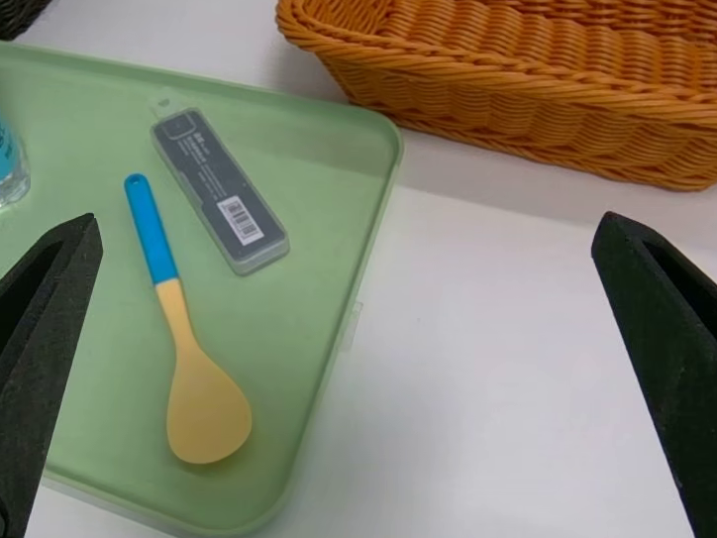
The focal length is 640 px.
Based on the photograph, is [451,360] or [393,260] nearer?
[451,360]

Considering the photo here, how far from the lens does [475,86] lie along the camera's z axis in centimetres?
32.8

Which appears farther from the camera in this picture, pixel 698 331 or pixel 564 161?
pixel 564 161

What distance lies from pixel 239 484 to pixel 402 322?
117 millimetres

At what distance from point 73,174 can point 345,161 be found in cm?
17.3

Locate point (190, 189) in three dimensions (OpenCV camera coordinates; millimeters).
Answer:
(-99, -47, 370)

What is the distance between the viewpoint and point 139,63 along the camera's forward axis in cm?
45.3

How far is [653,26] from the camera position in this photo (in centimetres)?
44.8

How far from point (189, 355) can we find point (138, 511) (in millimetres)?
78

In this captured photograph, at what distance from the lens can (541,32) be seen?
0.455 metres

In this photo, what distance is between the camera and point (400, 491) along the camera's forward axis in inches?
11.75

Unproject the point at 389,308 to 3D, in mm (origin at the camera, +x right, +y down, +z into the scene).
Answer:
(16, 21, 349)

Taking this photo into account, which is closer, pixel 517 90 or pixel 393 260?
pixel 517 90

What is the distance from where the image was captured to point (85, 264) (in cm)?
10.5

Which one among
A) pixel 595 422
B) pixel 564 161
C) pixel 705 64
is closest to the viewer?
pixel 595 422

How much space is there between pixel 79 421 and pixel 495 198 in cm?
26.2

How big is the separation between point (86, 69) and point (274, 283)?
0.753 ft

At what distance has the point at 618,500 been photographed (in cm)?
30.0

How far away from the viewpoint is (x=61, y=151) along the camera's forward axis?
40.4 centimetres

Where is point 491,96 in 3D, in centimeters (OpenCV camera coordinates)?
(6.9, -9.1, 34.8)

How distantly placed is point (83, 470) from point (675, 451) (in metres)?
0.278

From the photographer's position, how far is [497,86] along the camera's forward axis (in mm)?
323

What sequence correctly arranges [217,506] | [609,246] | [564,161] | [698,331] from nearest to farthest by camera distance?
1. [698,331]
2. [609,246]
3. [217,506]
4. [564,161]
